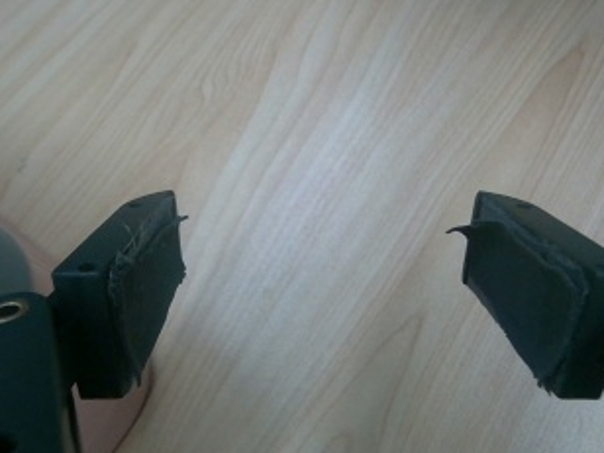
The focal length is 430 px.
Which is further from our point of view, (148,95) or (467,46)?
(148,95)

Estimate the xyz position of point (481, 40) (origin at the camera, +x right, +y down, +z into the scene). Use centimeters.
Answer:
(8.7, -9.0, 20.7)

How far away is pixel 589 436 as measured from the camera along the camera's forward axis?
0.430 ft

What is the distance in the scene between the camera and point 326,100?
0.696 feet

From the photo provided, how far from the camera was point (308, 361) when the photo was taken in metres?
0.159

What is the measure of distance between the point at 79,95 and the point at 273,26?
5.02 inches

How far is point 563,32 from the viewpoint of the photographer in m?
0.198

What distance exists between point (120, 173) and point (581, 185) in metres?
0.212

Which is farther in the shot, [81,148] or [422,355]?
[81,148]

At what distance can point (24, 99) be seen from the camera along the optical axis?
0.271 m

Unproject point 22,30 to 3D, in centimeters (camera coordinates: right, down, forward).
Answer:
(-20.9, -14.6, 31.0)

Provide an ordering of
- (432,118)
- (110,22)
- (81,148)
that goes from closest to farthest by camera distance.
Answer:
(432,118), (81,148), (110,22)

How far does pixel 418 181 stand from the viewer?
181 millimetres

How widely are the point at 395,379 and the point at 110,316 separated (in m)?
0.109

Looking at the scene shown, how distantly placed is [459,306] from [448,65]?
0.118m

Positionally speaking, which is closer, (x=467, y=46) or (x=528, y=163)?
(x=528, y=163)

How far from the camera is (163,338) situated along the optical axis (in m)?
0.176

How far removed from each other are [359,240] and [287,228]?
32 mm

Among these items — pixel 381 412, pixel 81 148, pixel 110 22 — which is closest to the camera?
pixel 381 412

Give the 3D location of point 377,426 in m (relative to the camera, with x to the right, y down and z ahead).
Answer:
(0.026, 0.068, 0.145)

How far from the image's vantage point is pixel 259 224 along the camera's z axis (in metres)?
0.189

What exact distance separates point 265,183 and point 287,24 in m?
0.107

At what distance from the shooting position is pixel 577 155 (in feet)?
0.560
